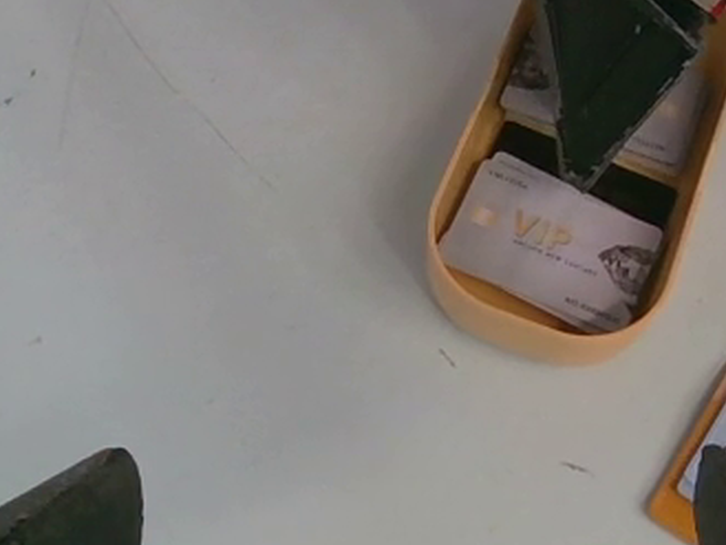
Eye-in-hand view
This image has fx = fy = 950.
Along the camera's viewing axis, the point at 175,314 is 16.4in out.
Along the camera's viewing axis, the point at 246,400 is 15.7in out.
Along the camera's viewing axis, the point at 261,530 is 14.8in out.
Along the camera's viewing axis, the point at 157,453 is 15.4in out.
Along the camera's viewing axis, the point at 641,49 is 13.9in out.
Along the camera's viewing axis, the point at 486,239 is 16.1in out.
